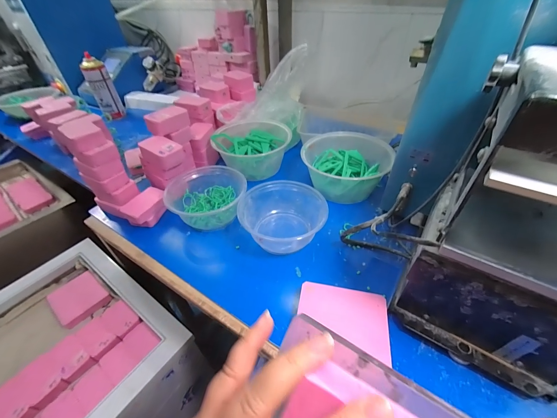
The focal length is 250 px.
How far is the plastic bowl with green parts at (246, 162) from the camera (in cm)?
56.5
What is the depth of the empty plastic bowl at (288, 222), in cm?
41.3
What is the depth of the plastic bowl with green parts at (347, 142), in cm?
49.1
